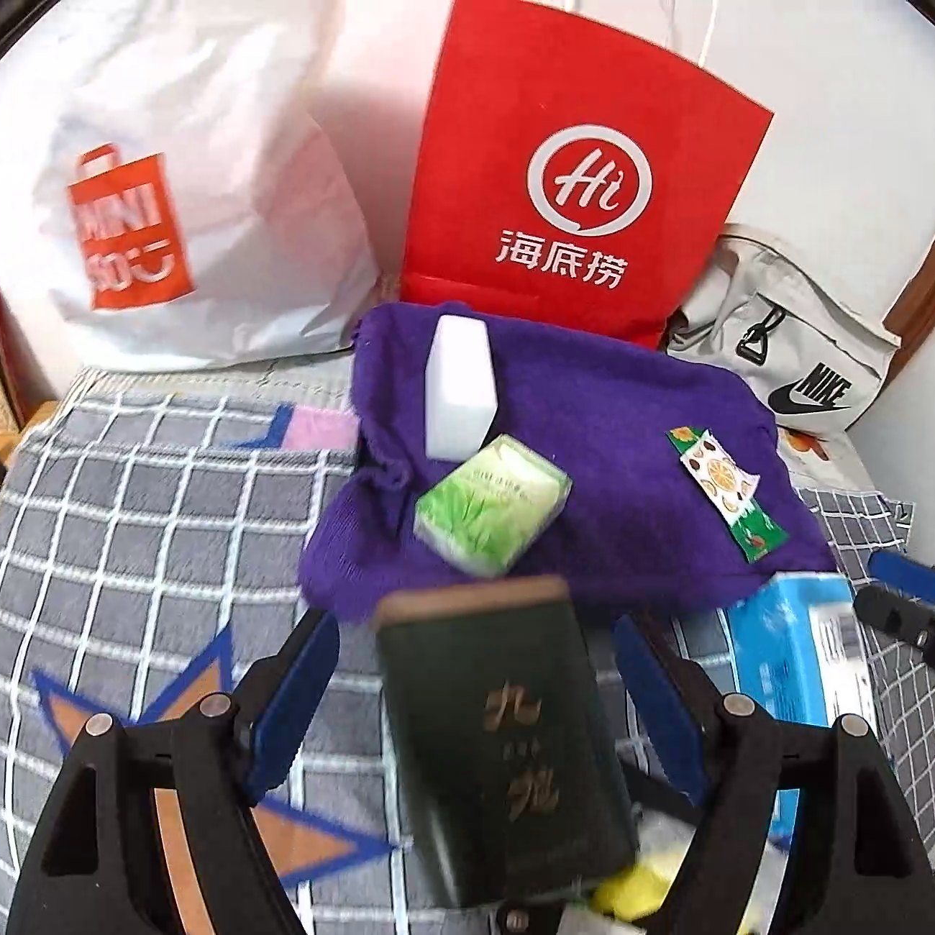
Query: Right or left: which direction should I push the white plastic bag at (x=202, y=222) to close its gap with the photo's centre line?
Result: right
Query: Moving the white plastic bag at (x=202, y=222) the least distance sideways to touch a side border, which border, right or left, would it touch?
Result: left
